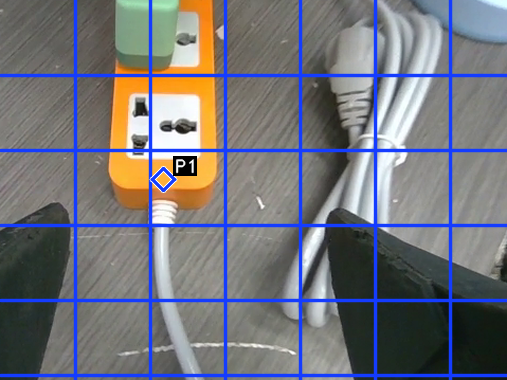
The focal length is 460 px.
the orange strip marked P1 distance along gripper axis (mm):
43
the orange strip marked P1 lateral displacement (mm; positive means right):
-15
